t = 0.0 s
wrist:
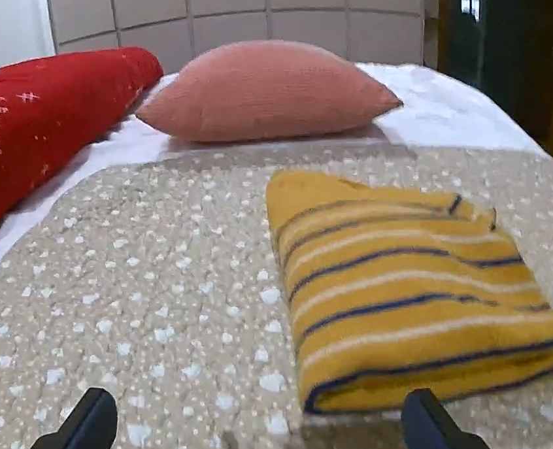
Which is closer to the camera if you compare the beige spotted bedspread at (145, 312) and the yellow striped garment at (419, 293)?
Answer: the yellow striped garment
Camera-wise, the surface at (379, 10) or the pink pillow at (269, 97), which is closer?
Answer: the pink pillow at (269, 97)
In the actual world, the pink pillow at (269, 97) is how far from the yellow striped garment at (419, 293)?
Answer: approx. 46.8 cm
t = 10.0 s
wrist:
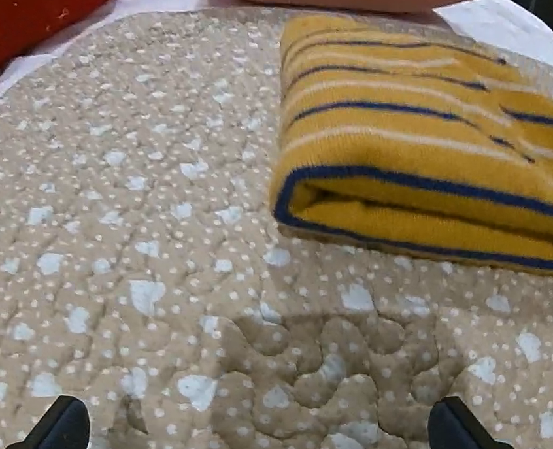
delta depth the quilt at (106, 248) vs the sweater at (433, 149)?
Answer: approx. 2.6 cm
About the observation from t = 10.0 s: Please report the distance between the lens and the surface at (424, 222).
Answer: approx. 17.4 cm
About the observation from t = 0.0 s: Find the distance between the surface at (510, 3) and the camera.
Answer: approx. 242.2 cm
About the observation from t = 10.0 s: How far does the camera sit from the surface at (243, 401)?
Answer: approx. 13.4 cm
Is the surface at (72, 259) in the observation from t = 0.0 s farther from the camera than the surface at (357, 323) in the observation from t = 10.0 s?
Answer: yes
